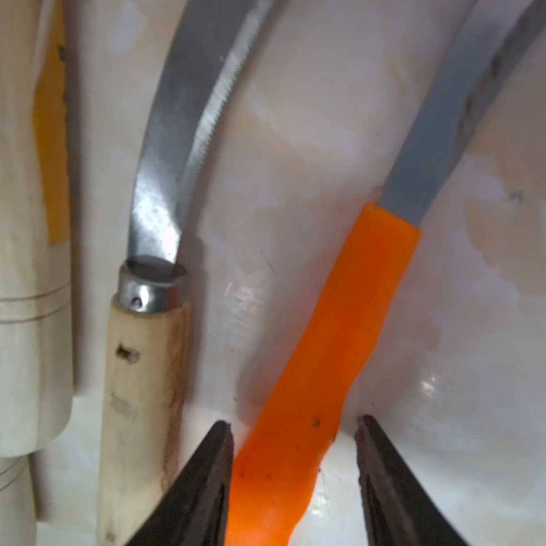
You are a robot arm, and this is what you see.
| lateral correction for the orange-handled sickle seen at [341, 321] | Right |
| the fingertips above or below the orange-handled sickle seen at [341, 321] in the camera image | Below |
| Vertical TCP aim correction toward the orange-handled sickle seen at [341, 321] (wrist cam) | Up |
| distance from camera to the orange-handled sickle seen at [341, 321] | 0.079 m |
